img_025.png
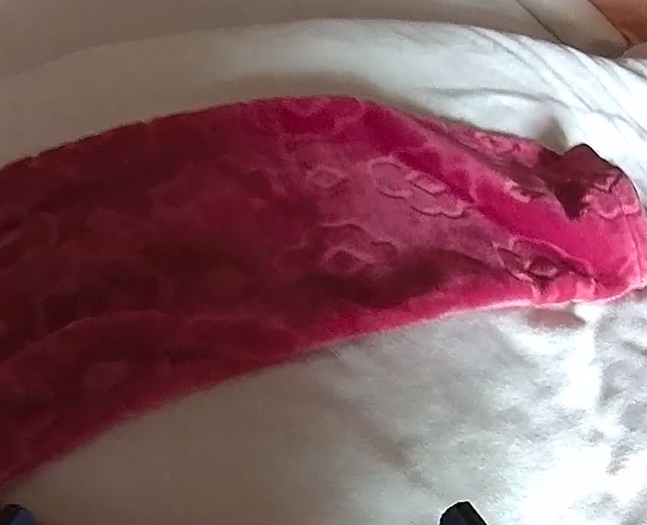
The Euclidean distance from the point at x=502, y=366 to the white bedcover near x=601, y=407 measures 91mm.
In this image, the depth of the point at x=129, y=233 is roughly 316mm.
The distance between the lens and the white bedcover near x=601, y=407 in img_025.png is 316mm.
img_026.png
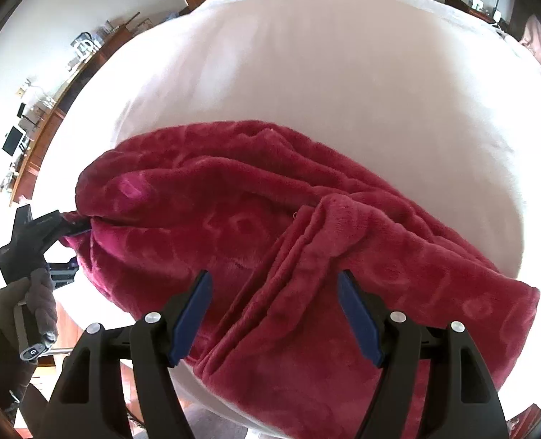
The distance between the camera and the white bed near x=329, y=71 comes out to 208mm.
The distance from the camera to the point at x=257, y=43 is 243mm.
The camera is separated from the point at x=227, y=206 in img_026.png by 167mm.
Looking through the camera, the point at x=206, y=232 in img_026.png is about 161mm away.
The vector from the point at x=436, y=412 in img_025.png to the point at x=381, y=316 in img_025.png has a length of 69mm.
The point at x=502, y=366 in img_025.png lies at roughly 317mm from the camera.
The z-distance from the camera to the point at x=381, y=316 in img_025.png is 313mm.
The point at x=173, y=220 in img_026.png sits 171mm from the camera.
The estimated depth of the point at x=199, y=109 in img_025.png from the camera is 390mm.
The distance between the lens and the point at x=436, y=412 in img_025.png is 295mm.
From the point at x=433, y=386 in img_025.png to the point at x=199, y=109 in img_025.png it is 278mm.
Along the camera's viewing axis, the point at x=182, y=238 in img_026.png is 162mm out.
